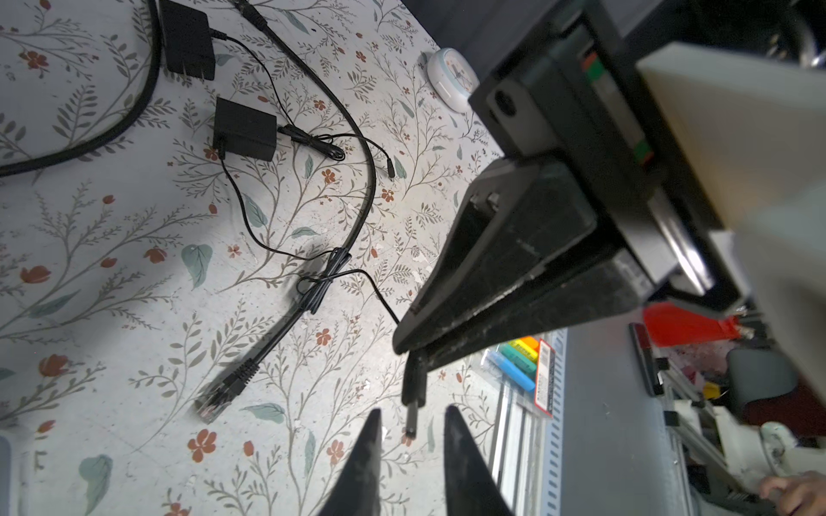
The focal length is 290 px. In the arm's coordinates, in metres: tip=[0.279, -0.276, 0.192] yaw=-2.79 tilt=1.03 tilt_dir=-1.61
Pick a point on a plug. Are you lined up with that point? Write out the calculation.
Plug: pixel (185, 24)
Going straight down, the gripper lands at: (410, 426)
Offset right in the picture: about -0.144 m
Offset up in the picture: about 0.289 m
Picture right, in the arm's axes = (cos(yaw), sin(yaw)) = (cos(-2.79), sin(-2.79)) = (-0.939, -0.344)
Picture up, in the arm's axes = (-sin(yaw), cos(yaw)) = (0.344, -0.939)
Move = offset right * picture right + offset up * picture up = -0.144 * (-0.939, -0.344) + 0.289 * (0.344, -0.939) = (0.235, -0.222) m
Target = tip + move = (0.279, -0.276) + (0.235, -0.222) = (0.514, -0.498) m
Length of the move = sqrt(0.235^2 + (-0.222)^2) = 0.323 m
Lined up (within 0.02 m)? 0.323 >= 0.02, so no
